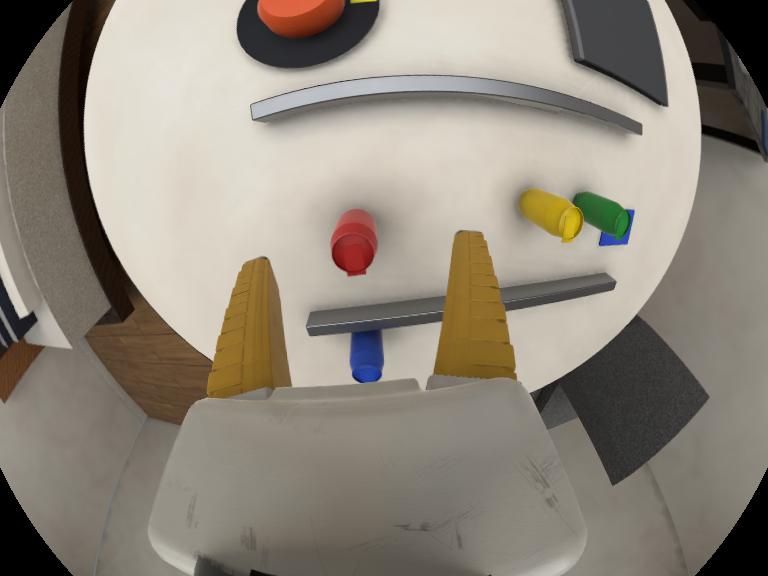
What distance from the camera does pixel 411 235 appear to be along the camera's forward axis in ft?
0.80

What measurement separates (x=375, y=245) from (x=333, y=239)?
3.0 cm

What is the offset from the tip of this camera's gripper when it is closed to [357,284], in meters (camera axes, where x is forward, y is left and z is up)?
(0.102, 0.013, -0.015)

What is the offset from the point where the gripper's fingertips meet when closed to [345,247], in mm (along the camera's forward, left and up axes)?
(6, 12, 10)

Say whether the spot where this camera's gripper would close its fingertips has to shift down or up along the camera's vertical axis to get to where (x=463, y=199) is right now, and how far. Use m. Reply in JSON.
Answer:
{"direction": "up", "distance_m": 0.067}

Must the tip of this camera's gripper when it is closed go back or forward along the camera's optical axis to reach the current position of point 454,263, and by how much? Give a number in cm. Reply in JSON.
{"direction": "back", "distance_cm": 4.5}

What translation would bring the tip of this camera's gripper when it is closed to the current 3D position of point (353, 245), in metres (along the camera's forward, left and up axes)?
(0.006, 0.006, 0.011)

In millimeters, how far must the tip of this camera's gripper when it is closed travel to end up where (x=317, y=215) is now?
92

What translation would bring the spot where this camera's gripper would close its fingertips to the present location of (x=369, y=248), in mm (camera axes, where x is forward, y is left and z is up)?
(9, -5, 9)

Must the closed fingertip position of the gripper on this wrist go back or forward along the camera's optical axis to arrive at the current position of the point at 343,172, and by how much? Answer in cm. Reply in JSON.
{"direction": "forward", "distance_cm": 4.2}

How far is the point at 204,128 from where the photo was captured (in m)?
0.17

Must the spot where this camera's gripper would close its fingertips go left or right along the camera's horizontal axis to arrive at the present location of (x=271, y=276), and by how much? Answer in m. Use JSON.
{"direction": "left", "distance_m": 0.054}

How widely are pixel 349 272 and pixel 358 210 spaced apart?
2.47 inches

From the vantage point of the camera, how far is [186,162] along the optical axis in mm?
183

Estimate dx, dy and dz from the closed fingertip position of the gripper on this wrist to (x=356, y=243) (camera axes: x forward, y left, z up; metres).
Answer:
(0.006, 0.004, 0.012)

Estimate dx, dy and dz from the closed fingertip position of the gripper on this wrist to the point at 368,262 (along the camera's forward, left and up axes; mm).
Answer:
(15, -4, 0)

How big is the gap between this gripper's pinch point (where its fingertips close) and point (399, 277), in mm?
106

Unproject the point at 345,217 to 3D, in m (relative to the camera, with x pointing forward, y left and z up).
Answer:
(0.197, 0.031, 0.056)

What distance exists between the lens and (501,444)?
35 mm

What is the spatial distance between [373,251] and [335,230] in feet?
0.11
